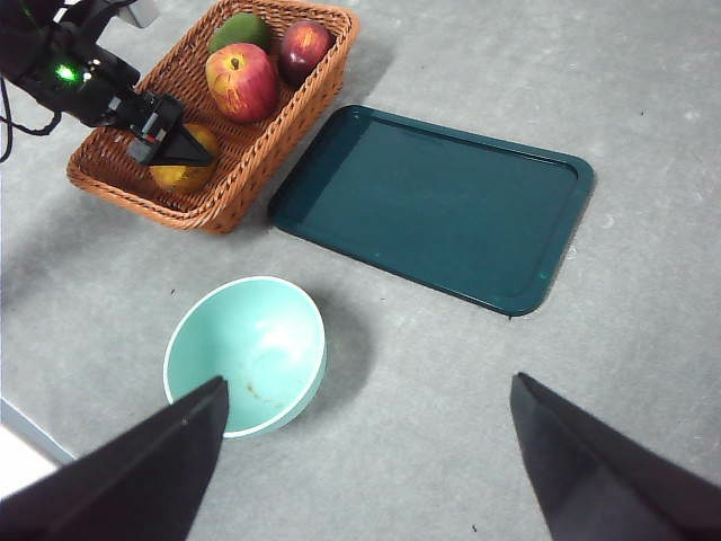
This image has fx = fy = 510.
> Pick the one closer to the gripper's fingertips: the yellow-brown fruit or the teal-green bowl seen at (247, 353)?
The teal-green bowl
> The plate seen at (435, 204) stays put; if you carried the yellow-brown fruit there, would you move it right or left across the image?
Right
> In the picture, does the path from the plate seen at (435, 204) to the teal-green bowl seen at (247, 353) go down or up?
Down
